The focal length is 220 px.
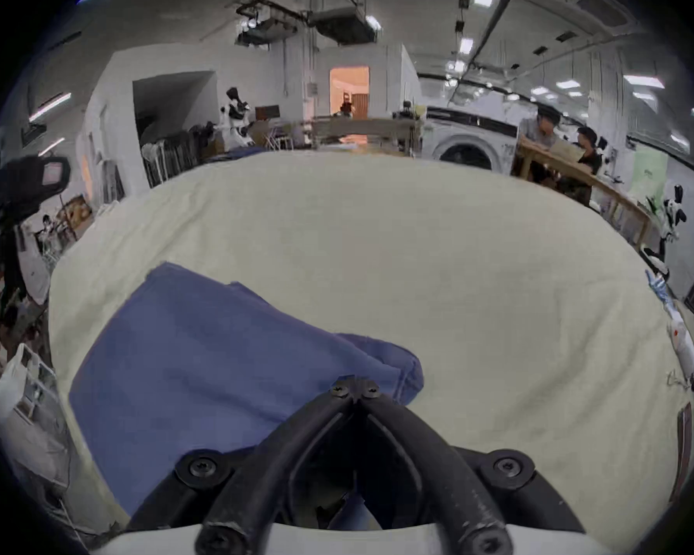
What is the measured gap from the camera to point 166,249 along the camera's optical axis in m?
0.246

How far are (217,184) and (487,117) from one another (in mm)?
1366

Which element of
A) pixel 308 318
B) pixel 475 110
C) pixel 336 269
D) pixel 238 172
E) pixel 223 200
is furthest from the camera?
pixel 475 110

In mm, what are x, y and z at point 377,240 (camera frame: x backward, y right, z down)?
(-242, 34, -41)

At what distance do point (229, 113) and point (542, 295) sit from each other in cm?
407.9

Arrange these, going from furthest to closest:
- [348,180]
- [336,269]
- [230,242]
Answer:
[348,180] > [230,242] > [336,269]

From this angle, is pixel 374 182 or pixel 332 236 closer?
pixel 332 236

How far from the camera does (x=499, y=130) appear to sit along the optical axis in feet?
2.873

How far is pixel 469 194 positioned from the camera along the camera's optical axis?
0.403m

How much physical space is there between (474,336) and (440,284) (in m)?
0.059

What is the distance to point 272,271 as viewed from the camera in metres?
0.203

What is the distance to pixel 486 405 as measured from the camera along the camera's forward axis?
103 millimetres

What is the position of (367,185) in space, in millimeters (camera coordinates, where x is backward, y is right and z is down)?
(-408, 39, -180)

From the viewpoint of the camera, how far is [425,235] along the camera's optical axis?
252 millimetres

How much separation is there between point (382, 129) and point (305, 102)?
5.018m

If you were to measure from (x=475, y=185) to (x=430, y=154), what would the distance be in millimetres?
853

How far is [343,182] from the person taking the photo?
42.5cm

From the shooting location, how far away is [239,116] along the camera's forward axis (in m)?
2.686

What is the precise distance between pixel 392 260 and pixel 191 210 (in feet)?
1.295

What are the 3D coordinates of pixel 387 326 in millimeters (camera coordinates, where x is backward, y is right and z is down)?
(-153, 29, 35)

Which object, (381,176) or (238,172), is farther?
(238,172)

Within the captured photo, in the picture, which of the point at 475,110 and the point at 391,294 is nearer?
the point at 391,294

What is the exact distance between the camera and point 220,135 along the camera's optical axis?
3.533m
